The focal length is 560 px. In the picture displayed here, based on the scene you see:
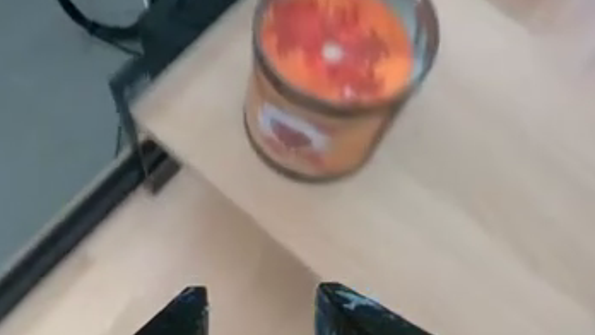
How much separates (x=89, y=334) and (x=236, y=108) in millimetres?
215

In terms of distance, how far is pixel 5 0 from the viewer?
1.435 meters

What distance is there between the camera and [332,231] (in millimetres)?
294

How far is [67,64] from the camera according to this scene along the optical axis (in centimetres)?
138.9

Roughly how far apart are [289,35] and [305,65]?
0.052ft

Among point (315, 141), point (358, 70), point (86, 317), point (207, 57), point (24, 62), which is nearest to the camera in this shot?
point (358, 70)

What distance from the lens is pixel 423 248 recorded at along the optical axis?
297 millimetres

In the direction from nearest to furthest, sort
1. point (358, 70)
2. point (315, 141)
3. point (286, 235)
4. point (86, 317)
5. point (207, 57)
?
1. point (358, 70)
2. point (315, 141)
3. point (286, 235)
4. point (207, 57)
5. point (86, 317)

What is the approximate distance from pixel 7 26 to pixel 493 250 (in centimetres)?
147.4

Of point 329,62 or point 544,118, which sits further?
point 544,118

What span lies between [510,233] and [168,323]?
0.258 m

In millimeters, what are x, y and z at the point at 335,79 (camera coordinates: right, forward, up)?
(14, 228, 35)

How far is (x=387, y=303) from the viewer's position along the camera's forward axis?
0.932 feet

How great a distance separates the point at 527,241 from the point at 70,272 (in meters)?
0.313

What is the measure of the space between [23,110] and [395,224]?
4.223 ft

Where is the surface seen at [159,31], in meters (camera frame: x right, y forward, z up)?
(-0.204, 0.809, 0.200)

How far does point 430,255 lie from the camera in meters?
0.296

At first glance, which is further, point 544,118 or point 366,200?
point 544,118

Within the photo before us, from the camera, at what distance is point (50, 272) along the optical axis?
0.403m

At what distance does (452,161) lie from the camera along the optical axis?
317 millimetres

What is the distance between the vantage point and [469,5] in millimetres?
355

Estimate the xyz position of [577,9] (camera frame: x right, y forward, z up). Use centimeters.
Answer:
(24.5, 54.9, 13.9)

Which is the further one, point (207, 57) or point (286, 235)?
point (207, 57)
